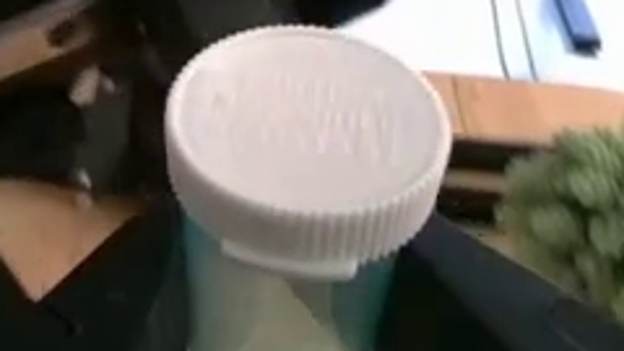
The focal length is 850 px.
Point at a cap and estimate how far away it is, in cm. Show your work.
Position in the image: (305, 120)
Opposite edges: (167, 108), (435, 192)
Size in pixels = sqrt((435 - 167)**2 + (192 - 108)**2) = 281 px
True size ~ 2.7 cm
Depth = focal length * true size / size in pixels = 850 * 2.7 / 281 = 8.2 cm
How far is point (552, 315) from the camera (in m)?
0.071
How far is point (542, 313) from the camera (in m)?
0.072
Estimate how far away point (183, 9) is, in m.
0.151
